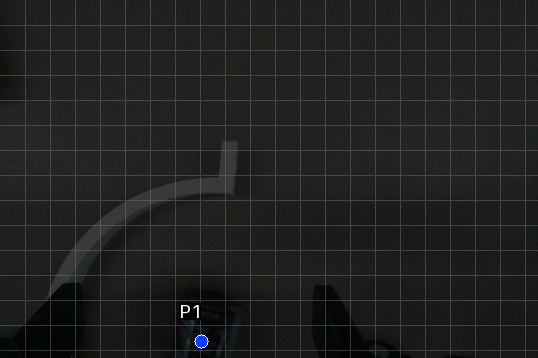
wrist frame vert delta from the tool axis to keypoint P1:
down 2.1cm
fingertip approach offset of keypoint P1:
0.9cm
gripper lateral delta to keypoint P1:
right 0.1cm
